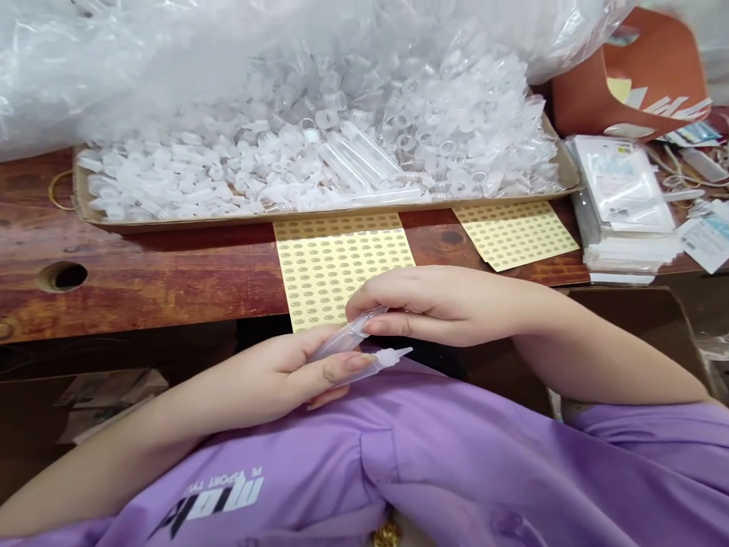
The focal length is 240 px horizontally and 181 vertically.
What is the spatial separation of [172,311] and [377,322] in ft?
0.55

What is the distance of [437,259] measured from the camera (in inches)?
9.76

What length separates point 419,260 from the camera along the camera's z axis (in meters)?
0.24

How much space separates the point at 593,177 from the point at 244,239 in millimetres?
386

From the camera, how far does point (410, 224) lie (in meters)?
0.25

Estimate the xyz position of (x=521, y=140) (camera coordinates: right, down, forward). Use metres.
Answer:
(0.168, -0.189, 0.271)

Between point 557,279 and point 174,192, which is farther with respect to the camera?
point 557,279

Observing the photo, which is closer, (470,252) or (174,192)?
(174,192)

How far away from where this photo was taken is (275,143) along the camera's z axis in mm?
214

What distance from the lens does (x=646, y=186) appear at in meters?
0.29

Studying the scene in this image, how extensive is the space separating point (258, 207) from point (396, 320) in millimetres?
174

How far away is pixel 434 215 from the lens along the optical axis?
0.869 feet

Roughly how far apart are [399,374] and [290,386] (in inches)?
4.79

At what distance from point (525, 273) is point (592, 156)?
201 mm

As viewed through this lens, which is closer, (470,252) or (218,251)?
(218,251)

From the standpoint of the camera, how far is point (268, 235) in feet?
0.72

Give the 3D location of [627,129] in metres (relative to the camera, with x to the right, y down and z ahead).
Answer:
(0.317, -0.230, 0.311)

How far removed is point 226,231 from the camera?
21.5 centimetres

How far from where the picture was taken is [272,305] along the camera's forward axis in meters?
0.20

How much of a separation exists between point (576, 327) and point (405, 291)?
0.374ft

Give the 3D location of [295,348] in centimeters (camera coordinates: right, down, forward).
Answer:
(-4.2, 6.0, 14.5)
